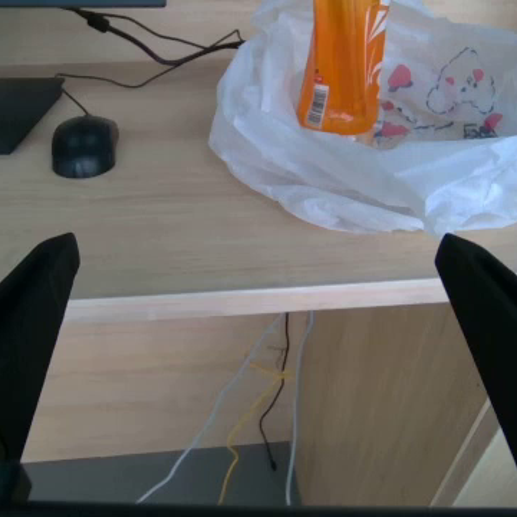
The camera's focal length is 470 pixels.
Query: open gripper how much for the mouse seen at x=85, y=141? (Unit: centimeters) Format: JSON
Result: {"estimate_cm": 5.0}
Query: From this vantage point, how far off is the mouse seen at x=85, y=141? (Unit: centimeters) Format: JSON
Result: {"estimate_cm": 37.7}
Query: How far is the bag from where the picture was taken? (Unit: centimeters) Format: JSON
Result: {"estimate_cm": 21.5}
